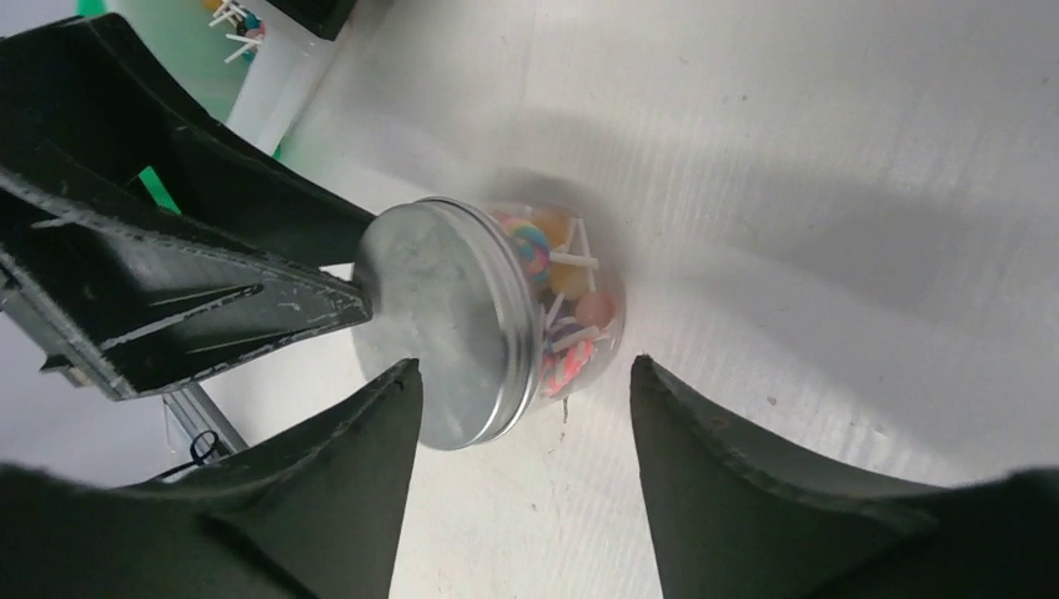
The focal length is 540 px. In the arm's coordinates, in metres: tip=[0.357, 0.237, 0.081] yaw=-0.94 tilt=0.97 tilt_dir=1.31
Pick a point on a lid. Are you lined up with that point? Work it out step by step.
Lid: at (438, 277)
Going straight down, the gripper lands at: (542, 363)
Error right in the image ~ -0.031 m
Error up in the image ~ 0.023 m
Image right, in the arm's axes = (cos(yaw), sin(yaw)) = (cos(-0.94), sin(-0.94)) = (0.590, -0.808)
Image up, in the arm's axes = (-sin(yaw), cos(yaw)) = (0.808, 0.590)
Move = error right * image right + error up * image up = -0.031 * (0.590, -0.808) + 0.023 * (0.808, 0.590) = (0.000, 0.039) m
Goal = tip + move = (0.357, 0.237) + (0.000, 0.039) = (0.357, 0.276) m
Length of the move = sqrt(0.000**2 + 0.039**2) = 0.039 m
Lined up (within 0.02 m)? 0.039 >= 0.02, so no
